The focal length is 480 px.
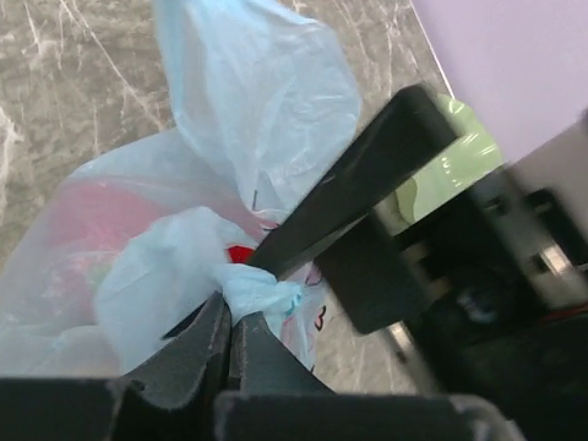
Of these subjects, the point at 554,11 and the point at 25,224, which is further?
the point at 554,11

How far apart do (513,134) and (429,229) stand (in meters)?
0.713

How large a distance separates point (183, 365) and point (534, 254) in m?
0.108

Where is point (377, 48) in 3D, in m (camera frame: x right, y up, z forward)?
(0.115, 0.239, 0.687)

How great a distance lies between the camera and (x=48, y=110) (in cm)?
38.1

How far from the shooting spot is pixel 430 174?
665 millimetres

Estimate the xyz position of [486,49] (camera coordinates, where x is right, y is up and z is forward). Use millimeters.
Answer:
(301, 267, 785)

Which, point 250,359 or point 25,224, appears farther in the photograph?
point 25,224

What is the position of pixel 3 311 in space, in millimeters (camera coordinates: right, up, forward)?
(-206, -64, 320)

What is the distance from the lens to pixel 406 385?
0.560 m

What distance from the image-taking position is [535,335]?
14.3cm

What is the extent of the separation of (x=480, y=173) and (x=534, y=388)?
59.5 centimetres

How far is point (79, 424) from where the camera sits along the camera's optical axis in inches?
1.21

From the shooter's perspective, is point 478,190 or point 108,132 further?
point 108,132

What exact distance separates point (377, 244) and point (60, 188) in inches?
11.42

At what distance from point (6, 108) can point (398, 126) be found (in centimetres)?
34.3

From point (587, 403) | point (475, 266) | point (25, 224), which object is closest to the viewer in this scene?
point (587, 403)

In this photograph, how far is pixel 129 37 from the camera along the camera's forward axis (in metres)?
0.444

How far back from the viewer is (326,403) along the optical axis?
0.033m

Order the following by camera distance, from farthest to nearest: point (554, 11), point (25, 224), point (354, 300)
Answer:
point (554, 11) → point (25, 224) → point (354, 300)

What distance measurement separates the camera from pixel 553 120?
0.760 m

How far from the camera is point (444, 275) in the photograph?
0.173m

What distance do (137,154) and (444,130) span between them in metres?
0.296
